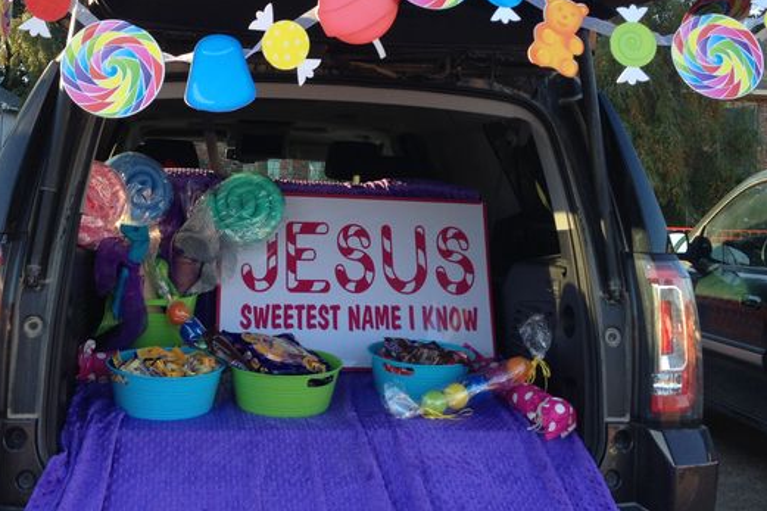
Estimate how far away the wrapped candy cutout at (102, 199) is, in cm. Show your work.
Opposite edges: (107, 163), (90, 247)
True size ≈ 29.8 cm
Size in pixels = √((107 − 90)² + (247 − 163)²) = 86 px
Focal length ≈ 900 px
Depth = focal length × true size / size in pixels = 900 × 29.8 / 86 = 311.9 cm
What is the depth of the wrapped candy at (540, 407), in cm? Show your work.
Opposite edges: (517, 385), (568, 435)
True size ≈ 21.0 cm
Size in pixels = √((568 − 517)² + (435 − 385)²) = 71 px
Depth = focal length × true size / size in pixels = 900 × 21.0 / 71 = 266.2 cm
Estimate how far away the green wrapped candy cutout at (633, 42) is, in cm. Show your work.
Opposite edges: (609, 45), (657, 45)
True size ≈ 11.8 cm
Size in pixels = 657 − 609 = 48 px
Depth = focal length × true size / size in pixels = 900 × 11.8 / 48 = 221.2 cm
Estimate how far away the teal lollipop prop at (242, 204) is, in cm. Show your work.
Opposite edges: (208, 207), (285, 207)
True size ≈ 27.7 cm
Size in pixels = 285 − 208 = 77 px
Depth = focal length × true size / size in pixels = 900 × 27.7 / 77 = 323.8 cm
